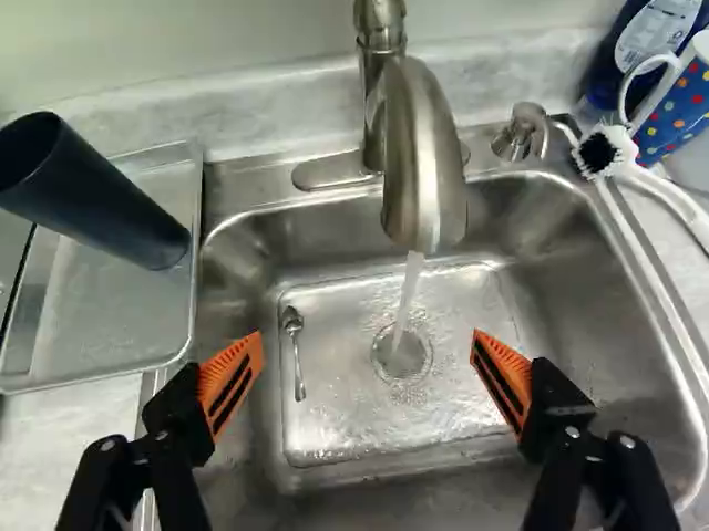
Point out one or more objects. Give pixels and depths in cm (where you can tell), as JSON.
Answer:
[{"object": "dotted mug", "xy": [678, 106]}, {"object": "faucet", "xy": [427, 154], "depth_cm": 14.0}, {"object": "spoon", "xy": [296, 349], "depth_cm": 47.3}, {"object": "dark cup", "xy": [100, 205], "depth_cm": 23.4}, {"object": "metal tray", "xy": [106, 314], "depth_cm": 32.1}, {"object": "brush", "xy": [604, 153], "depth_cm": 33.9}]

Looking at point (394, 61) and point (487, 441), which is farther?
point (487, 441)

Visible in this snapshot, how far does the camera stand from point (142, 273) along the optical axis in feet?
1.122

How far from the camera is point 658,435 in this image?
28.2cm

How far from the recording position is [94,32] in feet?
0.916

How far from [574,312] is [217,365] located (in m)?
0.460

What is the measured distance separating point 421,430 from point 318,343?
0.725 feet

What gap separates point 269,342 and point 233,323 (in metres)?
0.093

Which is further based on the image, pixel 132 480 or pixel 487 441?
pixel 487 441

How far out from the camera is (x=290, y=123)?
0.393m

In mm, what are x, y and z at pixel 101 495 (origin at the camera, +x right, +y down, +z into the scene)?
(-86, 71, 82)

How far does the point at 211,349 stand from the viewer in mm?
330

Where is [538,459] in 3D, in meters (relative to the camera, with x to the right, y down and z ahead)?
(0.075, 0.078, 0.112)

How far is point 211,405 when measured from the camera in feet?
0.401

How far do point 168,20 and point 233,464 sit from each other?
1.709 feet

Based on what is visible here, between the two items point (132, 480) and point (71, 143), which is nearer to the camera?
point (132, 480)

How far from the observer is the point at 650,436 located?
29.0 centimetres

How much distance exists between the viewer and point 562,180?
1.211ft
